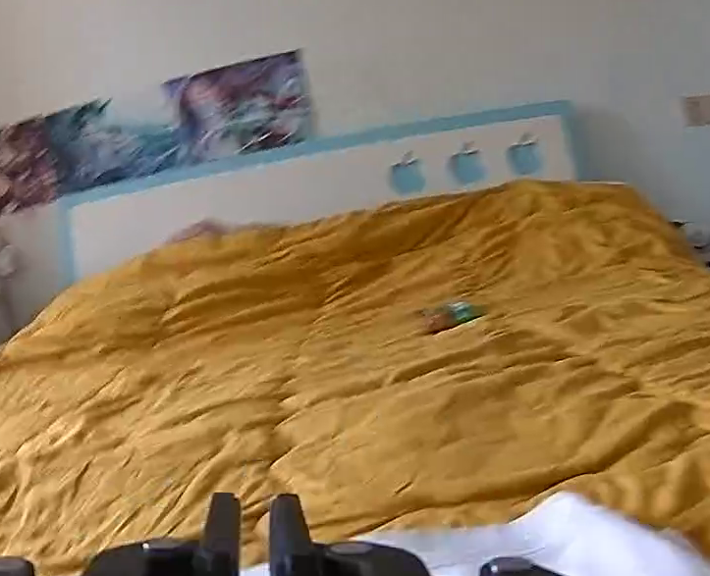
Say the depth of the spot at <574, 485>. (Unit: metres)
The distance between the lens and the spot at <574, 485> is 0.480 metres.
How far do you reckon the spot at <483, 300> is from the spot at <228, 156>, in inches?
distance from the spot at <483, 300> to the spot at <228, 156> is roughly 38.0 inches
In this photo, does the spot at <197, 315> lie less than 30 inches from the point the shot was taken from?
no
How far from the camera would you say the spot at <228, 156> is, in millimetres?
The spot at <228, 156> sits 2071 millimetres from the camera.
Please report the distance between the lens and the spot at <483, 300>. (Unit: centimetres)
The spot at <483, 300> has a depth from the camera of 144.3 centimetres.
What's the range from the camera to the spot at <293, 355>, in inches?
Seen from the camera, the spot at <293, 355> lies at a depth of 50.7 inches.
